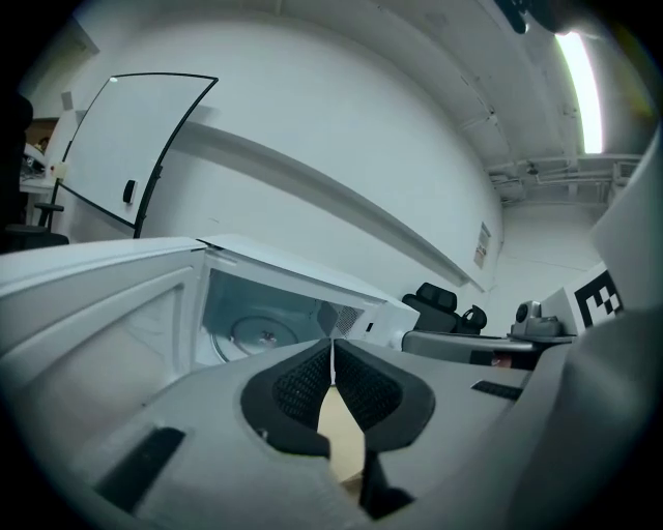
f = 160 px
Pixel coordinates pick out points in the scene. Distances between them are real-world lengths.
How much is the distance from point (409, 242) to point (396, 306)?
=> Around 1162 mm, point to point.
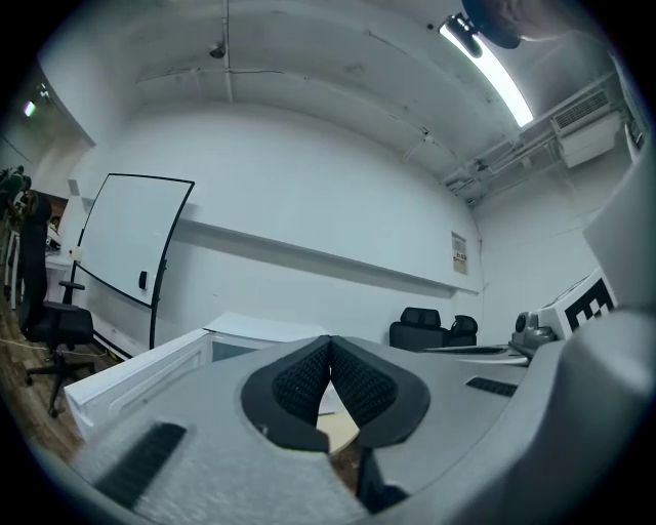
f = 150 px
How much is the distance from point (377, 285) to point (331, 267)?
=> Around 486 mm, point to point.
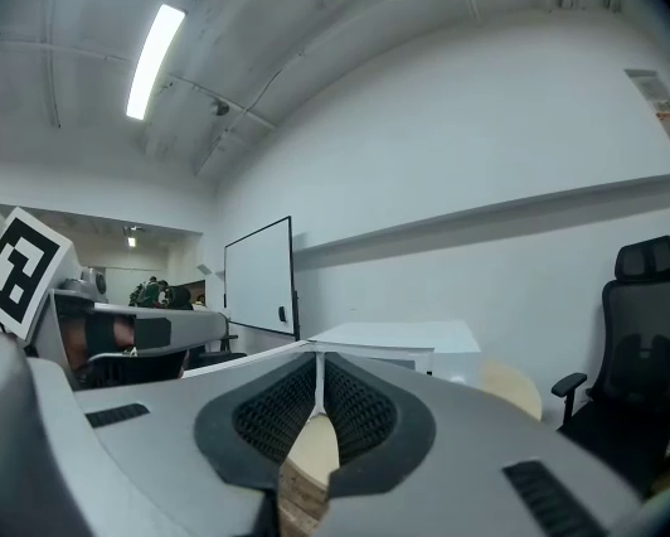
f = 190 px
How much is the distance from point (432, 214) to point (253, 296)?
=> Around 1521 mm, point to point.
